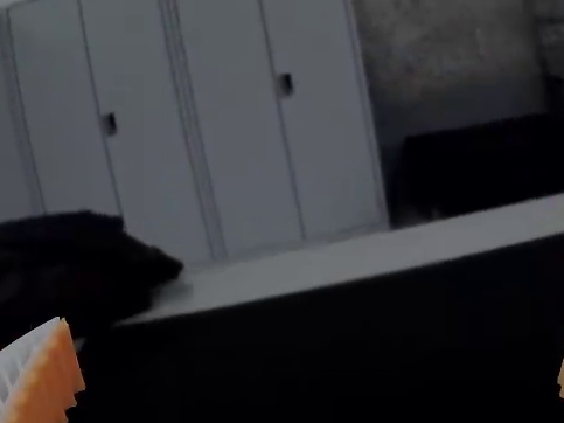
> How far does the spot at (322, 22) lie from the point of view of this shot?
approx. 10.8 feet
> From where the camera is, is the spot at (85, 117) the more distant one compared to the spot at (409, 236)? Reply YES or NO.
YES
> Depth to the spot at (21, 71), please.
approx. 10.6 feet
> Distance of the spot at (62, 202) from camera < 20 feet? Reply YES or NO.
YES
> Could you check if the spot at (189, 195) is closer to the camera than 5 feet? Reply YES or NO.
NO
